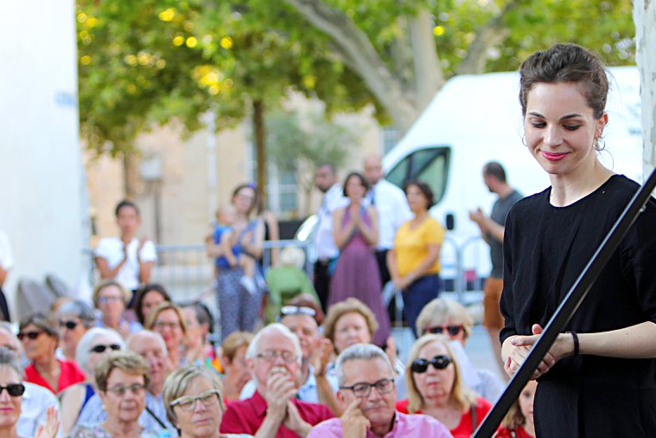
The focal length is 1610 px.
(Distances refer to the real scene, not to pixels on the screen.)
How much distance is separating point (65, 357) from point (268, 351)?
2.95m

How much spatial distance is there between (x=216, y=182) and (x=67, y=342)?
34451mm

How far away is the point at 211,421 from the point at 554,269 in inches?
103

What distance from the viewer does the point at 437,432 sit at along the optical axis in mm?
6146

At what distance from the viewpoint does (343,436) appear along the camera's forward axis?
586 cm

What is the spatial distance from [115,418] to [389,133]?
3772 cm

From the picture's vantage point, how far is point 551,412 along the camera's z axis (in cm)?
359

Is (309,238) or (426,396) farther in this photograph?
(309,238)

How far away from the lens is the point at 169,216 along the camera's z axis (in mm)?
43756

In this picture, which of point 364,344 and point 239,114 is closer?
point 364,344

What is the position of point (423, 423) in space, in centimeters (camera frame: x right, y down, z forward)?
(37, 78, 616)

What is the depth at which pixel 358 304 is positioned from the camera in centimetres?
798

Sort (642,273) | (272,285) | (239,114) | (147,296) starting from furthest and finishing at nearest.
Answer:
(239,114) > (272,285) > (147,296) > (642,273)

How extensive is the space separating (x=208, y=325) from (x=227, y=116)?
19169mm

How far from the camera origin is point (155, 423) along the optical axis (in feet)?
22.2

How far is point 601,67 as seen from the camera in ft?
11.5

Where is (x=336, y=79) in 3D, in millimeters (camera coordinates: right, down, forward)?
(145, -2397, 27672)

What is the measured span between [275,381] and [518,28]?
1628cm

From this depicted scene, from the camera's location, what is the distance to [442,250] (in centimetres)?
1613

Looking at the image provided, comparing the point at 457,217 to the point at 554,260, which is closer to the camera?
the point at 554,260

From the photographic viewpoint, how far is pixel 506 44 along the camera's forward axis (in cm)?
2628

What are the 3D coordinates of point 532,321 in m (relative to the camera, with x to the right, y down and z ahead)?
(0.46, 0.23, 3.65)

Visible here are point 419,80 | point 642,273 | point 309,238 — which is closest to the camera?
point 642,273
